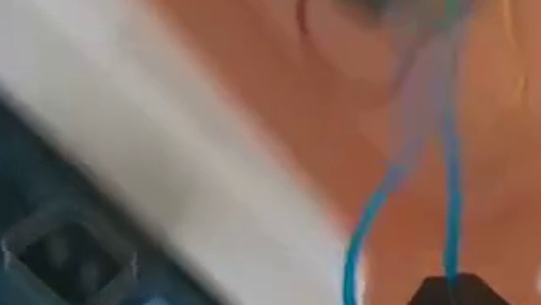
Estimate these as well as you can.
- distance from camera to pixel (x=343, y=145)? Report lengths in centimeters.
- 22.5 cm.
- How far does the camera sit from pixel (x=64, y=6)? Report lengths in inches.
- 10.2 in.
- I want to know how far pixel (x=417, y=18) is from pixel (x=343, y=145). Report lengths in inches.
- 2.1 in.
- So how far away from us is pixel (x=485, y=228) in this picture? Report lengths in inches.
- 8.9 in.
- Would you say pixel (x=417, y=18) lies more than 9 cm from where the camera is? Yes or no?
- Yes.
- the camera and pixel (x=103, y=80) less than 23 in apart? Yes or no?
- Yes.
